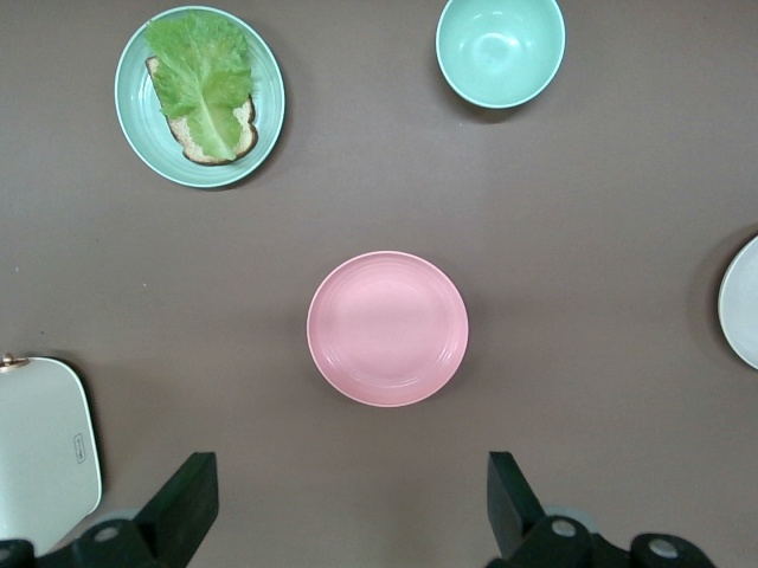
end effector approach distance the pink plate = 16.6 inches
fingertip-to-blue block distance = not in this picture
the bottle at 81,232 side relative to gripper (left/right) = bottle not visible
